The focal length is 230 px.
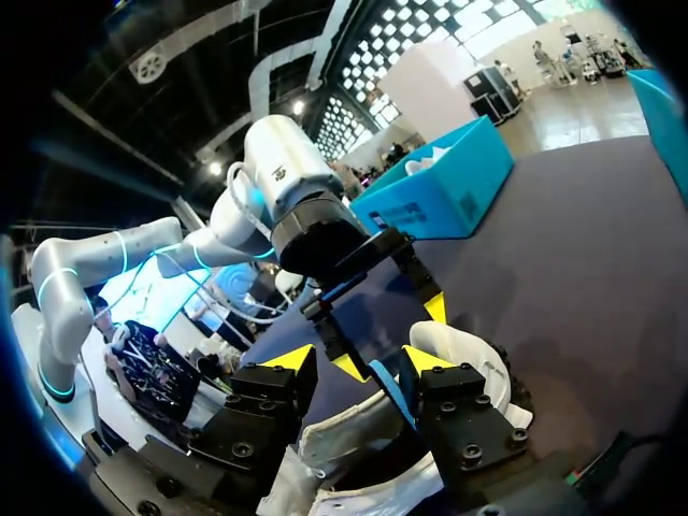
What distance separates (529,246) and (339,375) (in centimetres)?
33.7

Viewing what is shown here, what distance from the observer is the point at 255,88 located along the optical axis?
377.5cm

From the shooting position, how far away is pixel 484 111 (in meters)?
3.766

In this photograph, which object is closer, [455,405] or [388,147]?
[455,405]

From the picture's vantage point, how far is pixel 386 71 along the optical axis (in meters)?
4.346

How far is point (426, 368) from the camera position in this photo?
0.278 ft

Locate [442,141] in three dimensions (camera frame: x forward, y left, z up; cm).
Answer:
(54.3, -23.6, 34.9)

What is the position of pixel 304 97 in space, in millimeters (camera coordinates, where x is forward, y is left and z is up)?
(5356, 1649, 5072)

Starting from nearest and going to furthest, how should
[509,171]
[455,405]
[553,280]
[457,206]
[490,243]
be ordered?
[455,405], [553,280], [490,243], [457,206], [509,171]

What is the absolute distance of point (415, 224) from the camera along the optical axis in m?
0.461

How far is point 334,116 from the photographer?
6265mm

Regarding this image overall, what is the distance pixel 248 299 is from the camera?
2.518 m

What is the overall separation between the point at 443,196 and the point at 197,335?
4623 millimetres

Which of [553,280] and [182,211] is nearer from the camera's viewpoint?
[553,280]

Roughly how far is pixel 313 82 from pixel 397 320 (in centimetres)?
725.1

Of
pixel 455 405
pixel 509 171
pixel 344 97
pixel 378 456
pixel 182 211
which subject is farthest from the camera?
pixel 344 97

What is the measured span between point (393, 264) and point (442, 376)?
42.0 cm

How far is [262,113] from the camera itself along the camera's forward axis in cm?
472.4

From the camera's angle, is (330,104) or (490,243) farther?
(330,104)

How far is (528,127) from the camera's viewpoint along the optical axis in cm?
254.8

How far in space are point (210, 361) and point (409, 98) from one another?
6.920 meters

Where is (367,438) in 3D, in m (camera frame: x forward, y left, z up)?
(0.136, -0.006, -0.133)

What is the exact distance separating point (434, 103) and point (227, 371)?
275.62 inches
